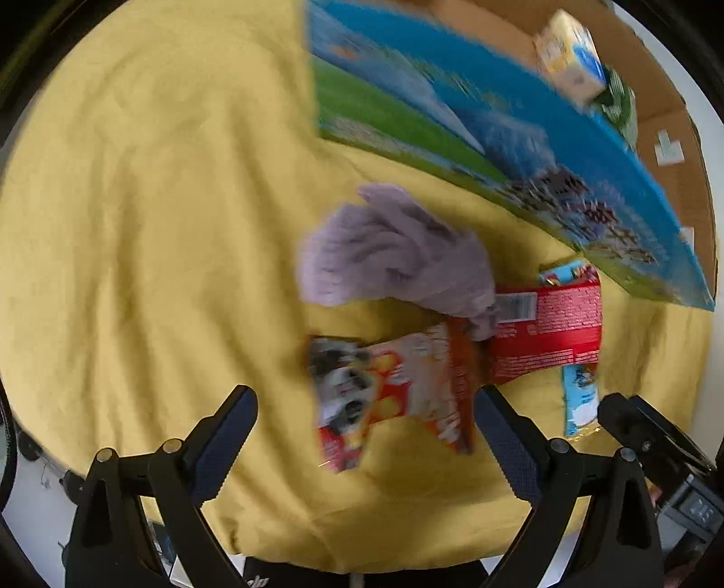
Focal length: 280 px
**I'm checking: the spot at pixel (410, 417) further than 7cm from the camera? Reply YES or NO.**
YES

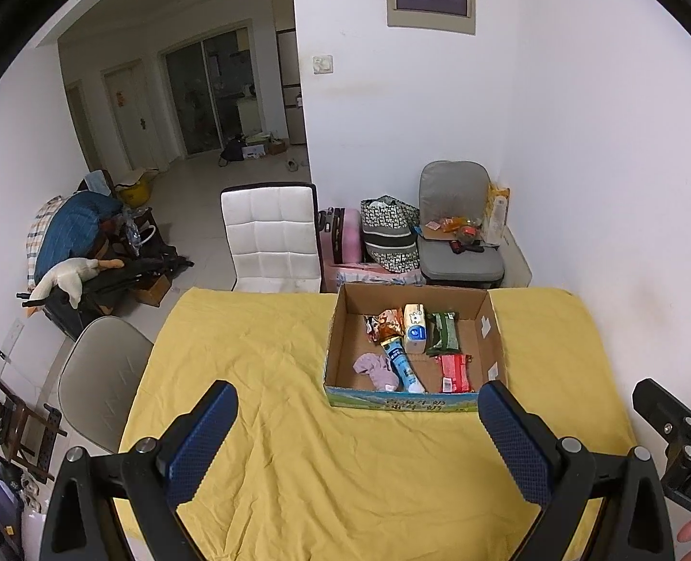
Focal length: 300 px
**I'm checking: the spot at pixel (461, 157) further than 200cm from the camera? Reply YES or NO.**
NO

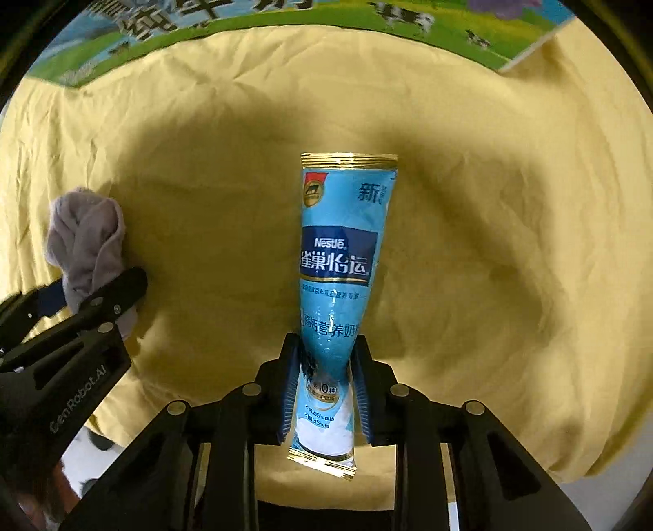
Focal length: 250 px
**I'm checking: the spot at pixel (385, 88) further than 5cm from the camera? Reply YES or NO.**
YES

